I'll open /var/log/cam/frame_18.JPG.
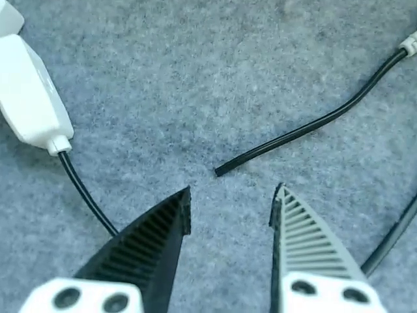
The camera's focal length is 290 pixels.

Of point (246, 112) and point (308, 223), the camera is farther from point (246, 112).
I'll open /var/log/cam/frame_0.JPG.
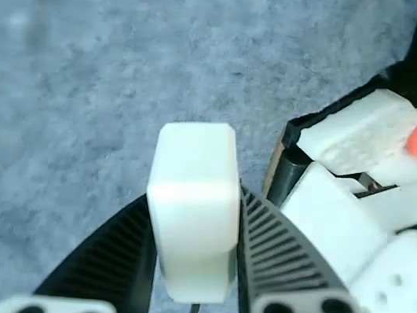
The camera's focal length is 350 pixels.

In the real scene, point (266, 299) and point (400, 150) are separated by 16.1 centimetres, point to point.
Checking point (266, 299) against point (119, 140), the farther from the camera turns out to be point (119, 140).
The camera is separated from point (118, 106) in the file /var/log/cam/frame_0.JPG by 13.6 centimetres.
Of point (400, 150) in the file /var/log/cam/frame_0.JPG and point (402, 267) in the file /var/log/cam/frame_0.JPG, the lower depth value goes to point (402, 267) in the file /var/log/cam/frame_0.JPG.
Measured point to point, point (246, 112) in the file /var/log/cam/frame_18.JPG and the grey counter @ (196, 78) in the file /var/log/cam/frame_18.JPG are 3.3 centimetres apart.
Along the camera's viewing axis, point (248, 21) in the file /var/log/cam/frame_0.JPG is 13.6 centimetres out.
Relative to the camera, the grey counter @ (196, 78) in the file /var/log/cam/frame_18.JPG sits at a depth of 16.2 centimetres.
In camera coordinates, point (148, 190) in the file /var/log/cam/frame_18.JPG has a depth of 15.2 centimetres.
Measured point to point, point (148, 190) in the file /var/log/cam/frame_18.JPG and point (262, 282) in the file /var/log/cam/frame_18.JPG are 7.4 centimetres apart.
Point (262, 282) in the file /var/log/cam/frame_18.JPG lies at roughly 14.8 centimetres from the camera.
